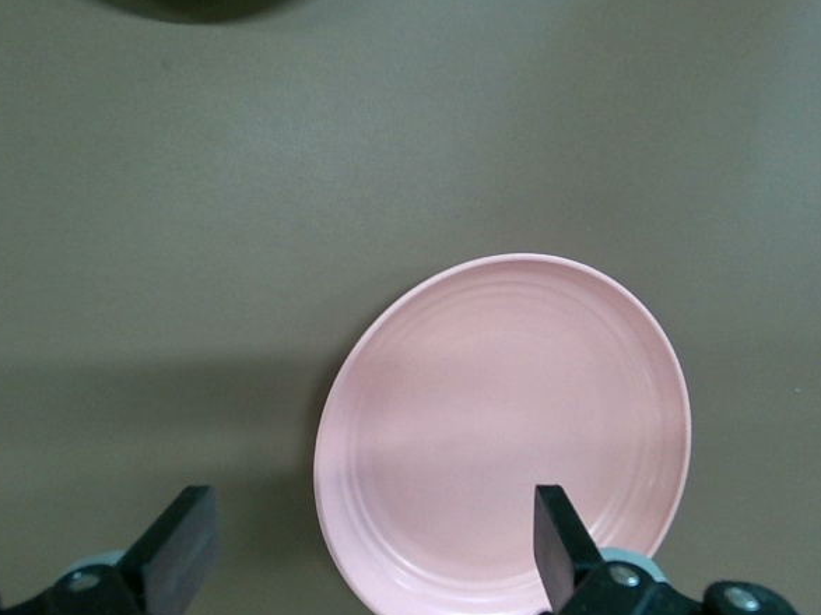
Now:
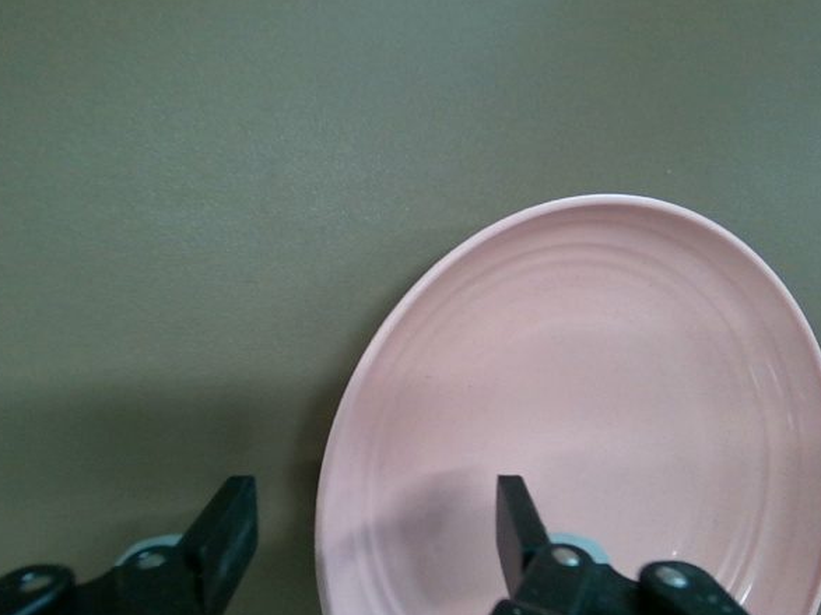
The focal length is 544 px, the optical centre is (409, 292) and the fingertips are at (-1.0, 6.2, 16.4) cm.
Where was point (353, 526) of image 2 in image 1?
[340, 468]
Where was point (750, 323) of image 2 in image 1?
[635, 345]
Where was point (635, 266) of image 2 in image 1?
[555, 300]
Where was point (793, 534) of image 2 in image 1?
[653, 493]
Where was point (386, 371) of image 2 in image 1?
[368, 360]
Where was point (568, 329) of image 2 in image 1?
[501, 339]
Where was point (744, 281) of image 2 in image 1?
[631, 317]
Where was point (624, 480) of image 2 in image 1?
[534, 447]
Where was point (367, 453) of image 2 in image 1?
[352, 413]
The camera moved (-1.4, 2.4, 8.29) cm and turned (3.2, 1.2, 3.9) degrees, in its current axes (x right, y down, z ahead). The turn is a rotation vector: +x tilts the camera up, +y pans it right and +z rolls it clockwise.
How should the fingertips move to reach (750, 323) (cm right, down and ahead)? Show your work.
Same point in image 1: (635, 345)
Lens distortion: small
With the camera's turn undone = (635, 345) rotated by (-3.2, -1.2, -3.9) degrees = (627, 360)
Parallax in x = 627 − 750 = -123 px
Pixels from centre = 627 − 409 = 218 px
Depth = (focal length × move right − pixels from centre × move ahead) / parallax = (544 × (-1.4) − 218 × 8.29) / (-123) = (-761.6 − 1807.22) / (-123) = -2568.82 / (-123) = 20.9 cm
Right of the camera = (x − centre x) × depth / focal length = (750 − 409) × 20.9 / 544 = 13.1 cm
Down from the camera = (y − centre y) × depth / focal length = (323 − 292) × 20.9 / 544 = 1.2 cm
From the fingertips = (right, down, depth) − fingertips = (13.1, 1.2, 20.9) − (-1.0, 6.2, 16.4) = (14.1, -5.0, 4.5) cm
Between the fingers? no
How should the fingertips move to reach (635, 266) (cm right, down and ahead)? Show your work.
Same point in image 1: (555, 300)
Lens distortion: small
With the camera's turn undone = (555, 300) rotated by (-3.2, -1.2, -3.9) degrees = (544, 321)
Parallax in x = 544 − 635 = -91 px
Pixels from centre = 544 − 409 = 135 px
Depth = (focal length × move right − pixels from centre × move ahead) / parallax = (544 × (-1.4) − 135 × 8.29) / (-91) = (-761.6 − 1119.15) / (-91) = -1880.75 / (-91) = 20.7 cm
Right of the camera = (x − centre x) × depth / focal length = (635 − 409) × 20.7 / 544 = 8.6 cm
Down from the camera = (y − centre y) × depth / focal length = (266 − 292) × 20.7 / 544 = -1.0 cm
From the fingertips = (right, down, depth) − fingertips = (8.6, -1.0, 20.7) − (-1.0, 6.2, 16.4) = (9.6, -7.2, 4.3) cm
Between the fingers? no
